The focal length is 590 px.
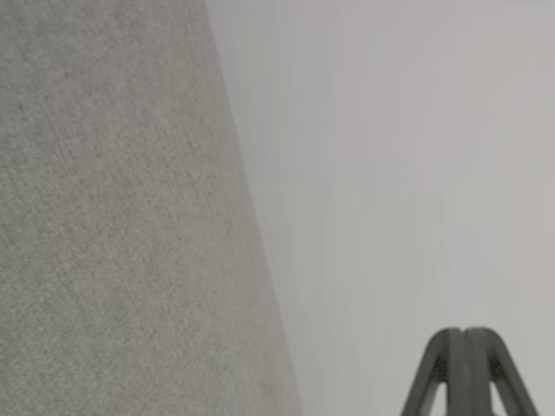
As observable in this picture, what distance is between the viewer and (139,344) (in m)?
0.274

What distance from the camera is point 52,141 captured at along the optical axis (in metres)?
0.239

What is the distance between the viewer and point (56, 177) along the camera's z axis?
239 mm

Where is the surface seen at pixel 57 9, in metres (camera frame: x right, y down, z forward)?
(-0.075, -0.070, 0.249)

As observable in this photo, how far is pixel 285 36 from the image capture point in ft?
1.762

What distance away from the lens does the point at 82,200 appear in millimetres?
250

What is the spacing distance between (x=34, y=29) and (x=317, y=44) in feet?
1.062

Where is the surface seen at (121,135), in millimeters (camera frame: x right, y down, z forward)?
(-61, -29, 278)

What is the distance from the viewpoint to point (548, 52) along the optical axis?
18.23 inches

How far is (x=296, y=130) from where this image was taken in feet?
1.881

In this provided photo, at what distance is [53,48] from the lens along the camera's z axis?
24.5 centimetres

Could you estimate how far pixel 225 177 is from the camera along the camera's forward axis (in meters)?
0.393

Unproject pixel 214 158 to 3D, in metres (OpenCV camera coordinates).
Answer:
(-0.034, -0.028, 0.379)
